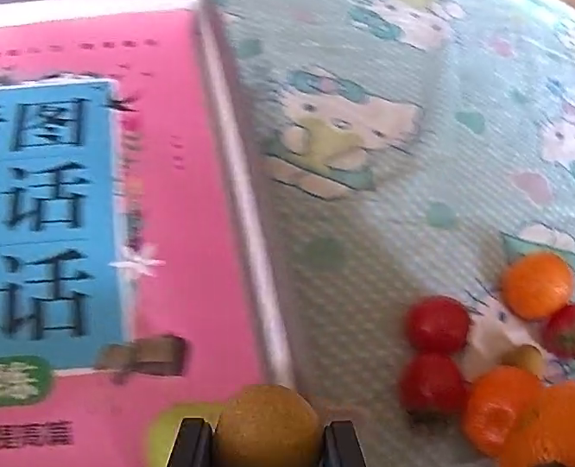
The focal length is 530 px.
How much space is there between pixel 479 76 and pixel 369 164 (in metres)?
0.168

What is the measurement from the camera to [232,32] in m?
0.341

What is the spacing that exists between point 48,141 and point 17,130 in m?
0.019

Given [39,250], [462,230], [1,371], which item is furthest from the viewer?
[462,230]

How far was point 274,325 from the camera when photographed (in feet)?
0.666

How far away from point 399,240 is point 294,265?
0.200ft

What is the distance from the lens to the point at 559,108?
0.399 m

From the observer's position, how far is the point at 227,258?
0.744ft

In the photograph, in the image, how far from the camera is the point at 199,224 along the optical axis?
0.234m

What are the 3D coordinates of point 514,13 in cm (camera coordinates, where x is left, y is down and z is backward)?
(-24.1, -24.1, -50.0)

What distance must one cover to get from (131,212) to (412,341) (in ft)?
0.453

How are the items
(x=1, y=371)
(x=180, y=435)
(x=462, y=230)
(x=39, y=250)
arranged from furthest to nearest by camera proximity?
(x=462, y=230), (x=39, y=250), (x=1, y=371), (x=180, y=435)

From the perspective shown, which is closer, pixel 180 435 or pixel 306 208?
pixel 180 435

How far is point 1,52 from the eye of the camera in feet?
0.888

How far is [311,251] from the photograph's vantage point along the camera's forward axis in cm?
24.7

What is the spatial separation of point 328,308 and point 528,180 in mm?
188

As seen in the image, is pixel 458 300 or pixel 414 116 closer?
pixel 458 300

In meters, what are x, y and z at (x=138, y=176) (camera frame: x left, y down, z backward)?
(0.069, -0.027, -0.241)

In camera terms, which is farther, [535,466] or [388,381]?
[388,381]

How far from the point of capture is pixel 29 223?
8.34 inches

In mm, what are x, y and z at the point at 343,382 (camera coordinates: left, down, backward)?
(-23, 62, -214)

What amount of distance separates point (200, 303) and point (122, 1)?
204 mm

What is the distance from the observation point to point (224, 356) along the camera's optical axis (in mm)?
201
